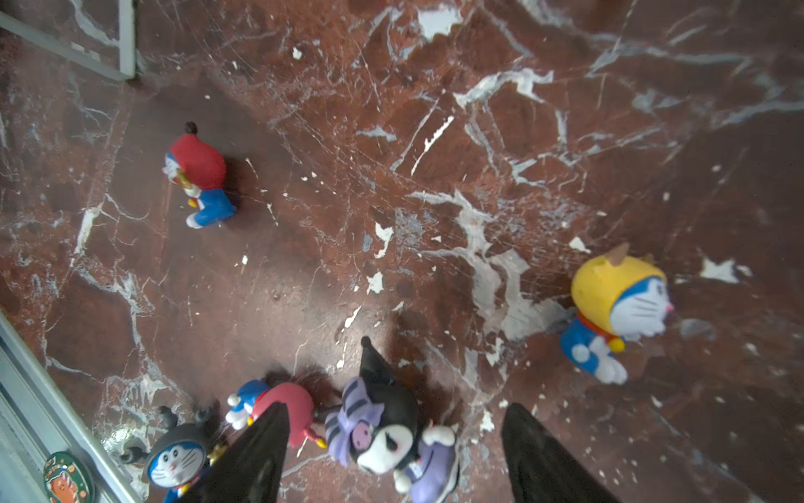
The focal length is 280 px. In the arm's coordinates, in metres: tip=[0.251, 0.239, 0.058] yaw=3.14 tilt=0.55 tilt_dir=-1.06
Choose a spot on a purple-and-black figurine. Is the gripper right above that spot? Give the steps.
Purple-and-black figurine: pixel (382, 430)
Spot straight below the gripper: (417, 360)
Offset right in the image ≈ -0.005 m
Offset up in the image ≈ -0.011 m
Image right, in the arm's axes = (cos(yaw), sin(yaw)) = (cos(3.14), sin(3.14)) = (-1.000, 0.002)
Image up, in the arm's axes = (-sin(yaw), cos(yaw)) = (-0.002, -1.000)
Move = offset right × image right + offset up × image up = -0.005 × (-1.000, 0.002) + (-0.011) × (-0.002, -1.000) = (0.005, 0.011) m
Goal = tip + move = (0.251, 0.239) + (0.005, 0.011) = (0.256, 0.250) m
Length of the move = √(0.005² + 0.011²) = 0.012 m
Lined up (within 0.02 m)? 0.012 < 0.02, so yes
